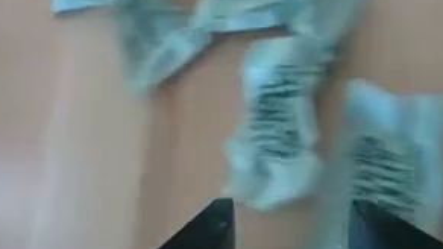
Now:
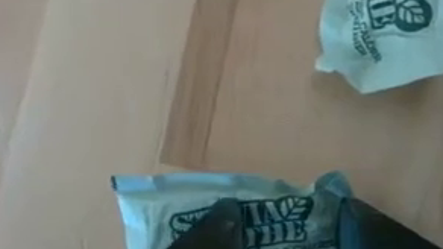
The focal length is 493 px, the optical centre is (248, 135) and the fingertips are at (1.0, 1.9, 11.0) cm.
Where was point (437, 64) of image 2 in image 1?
[303, 186]
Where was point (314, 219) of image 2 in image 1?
out of view
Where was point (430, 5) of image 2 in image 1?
[299, 136]
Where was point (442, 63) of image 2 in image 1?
[306, 185]
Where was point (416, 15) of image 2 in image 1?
[290, 145]
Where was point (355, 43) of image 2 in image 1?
[252, 167]
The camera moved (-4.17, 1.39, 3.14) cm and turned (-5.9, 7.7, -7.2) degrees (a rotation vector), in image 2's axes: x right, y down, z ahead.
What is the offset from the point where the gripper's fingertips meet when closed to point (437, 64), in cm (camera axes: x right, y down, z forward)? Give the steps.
Same point in image 1: (303, 186)
Lens distortion: small
With the camera's turn undone = (303, 186) rotated by (5.9, -7.7, 7.2) degrees = (233, 137)
Disparity in x = 233 − 437 = -204 px
Pixels from centre = 233 − 248 = -15 px
Depth = (focal length × move right − pixels from centre × move ahead) / disparity = (493 × (-4.17) − (-15) × 3.14) / (-204) = (-2055.81 − (-47.1)) / (-204) = -2008.71 / (-204) = 9.8 cm
Right of the camera = (x − centre x) × depth / focal length = (437 − 248) × 9.8 / 493 = 3.8 cm
Down from the camera = (y − centre y) × depth / focal length = (64 − 135) × 9.8 / 493 = -1.4 cm
From the fingertips = (right, down, depth) − fingertips = (3.8, -1.4, 9.8) − (1.0, 1.9, 11.0) = (2.8, -3.3, -1.2) cm
Between the fingers? no
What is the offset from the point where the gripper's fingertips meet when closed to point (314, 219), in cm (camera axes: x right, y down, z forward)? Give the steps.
Same point in image 1: out of view, so can't triangulate
Depth by eye ≈ 10.5 cm
Right of the camera = (x − centre x) × depth / focal length = (314 − 248) × 10.5 / 493 = 1.4 cm
Down from the camera = (y − centre y) × depth / focal length = (219 − 135) × 10.5 / 493 = 1.8 cm
From the fingertips = (right, down, depth) − fingertips = (1.4, 1.8, 10.5) − (1.0, 1.9, 11.0) = (0.4, -0.1, -0.5) cm
Between the fingers? yes
